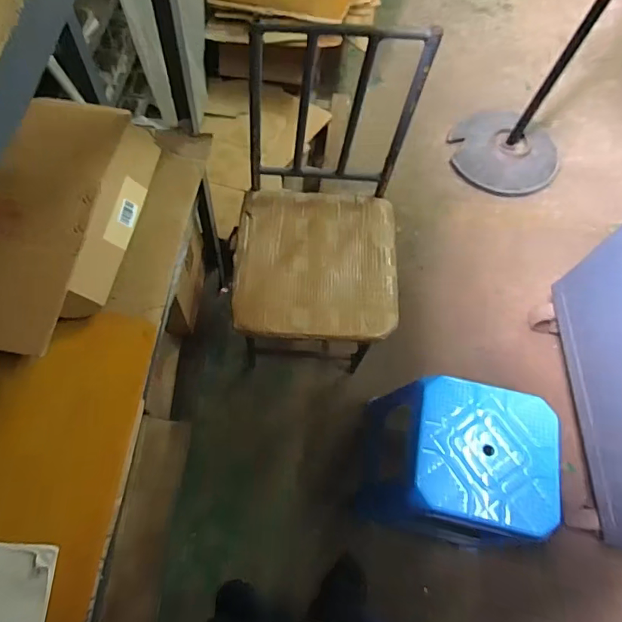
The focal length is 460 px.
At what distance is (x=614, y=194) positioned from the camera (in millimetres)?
1722

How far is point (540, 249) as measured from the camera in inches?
63.92

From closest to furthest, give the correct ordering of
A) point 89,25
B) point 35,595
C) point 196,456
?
point 35,595, point 89,25, point 196,456

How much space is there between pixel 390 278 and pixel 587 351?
1.863ft

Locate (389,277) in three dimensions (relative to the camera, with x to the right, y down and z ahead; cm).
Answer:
(17.6, -7.8, 110.1)

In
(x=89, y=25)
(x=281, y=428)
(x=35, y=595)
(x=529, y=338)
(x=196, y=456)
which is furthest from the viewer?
(x=529, y=338)

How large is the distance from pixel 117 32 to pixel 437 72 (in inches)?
57.90

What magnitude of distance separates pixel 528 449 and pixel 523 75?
1.755m

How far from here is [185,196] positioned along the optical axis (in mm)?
861

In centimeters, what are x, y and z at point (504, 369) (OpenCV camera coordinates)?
(59.8, 18.2, 153.5)

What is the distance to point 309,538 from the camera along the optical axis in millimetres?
1323

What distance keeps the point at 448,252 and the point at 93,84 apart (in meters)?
1.233

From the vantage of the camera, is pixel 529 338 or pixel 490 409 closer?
pixel 490 409

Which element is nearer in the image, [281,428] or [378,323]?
[378,323]

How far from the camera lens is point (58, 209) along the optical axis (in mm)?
750

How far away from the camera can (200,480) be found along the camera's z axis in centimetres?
125.0

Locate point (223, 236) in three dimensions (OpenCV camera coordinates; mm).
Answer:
(-296, -248, 1487)

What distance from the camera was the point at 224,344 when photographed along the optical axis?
1.397 meters

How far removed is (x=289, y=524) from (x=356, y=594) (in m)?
0.244

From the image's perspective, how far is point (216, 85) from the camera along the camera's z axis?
1716 mm

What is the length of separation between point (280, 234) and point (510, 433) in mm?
667

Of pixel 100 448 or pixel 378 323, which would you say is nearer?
pixel 100 448

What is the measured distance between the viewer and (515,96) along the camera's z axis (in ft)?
6.873
